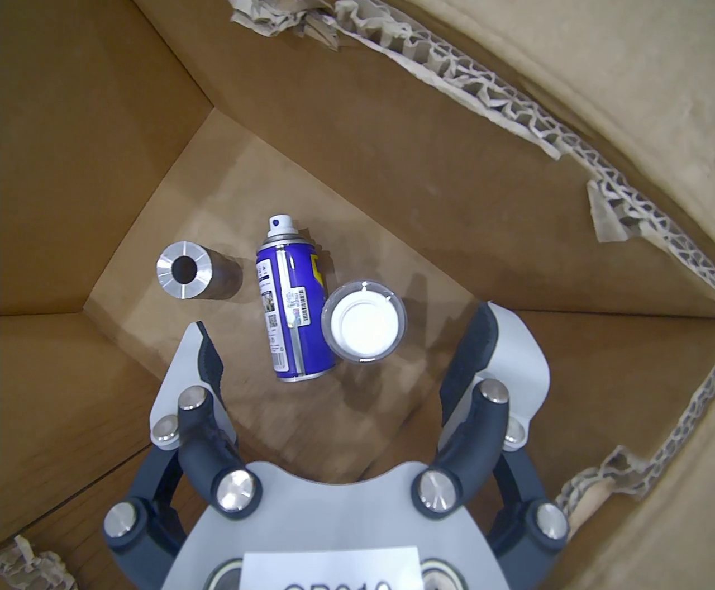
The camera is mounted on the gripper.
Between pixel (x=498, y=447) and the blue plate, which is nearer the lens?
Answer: I can't see the blue plate here.
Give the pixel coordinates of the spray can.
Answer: (x=294, y=314)
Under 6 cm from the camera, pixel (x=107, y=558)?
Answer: no
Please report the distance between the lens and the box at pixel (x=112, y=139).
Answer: About 17.3 cm from the camera.
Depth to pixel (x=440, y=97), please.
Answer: 8.0 cm.
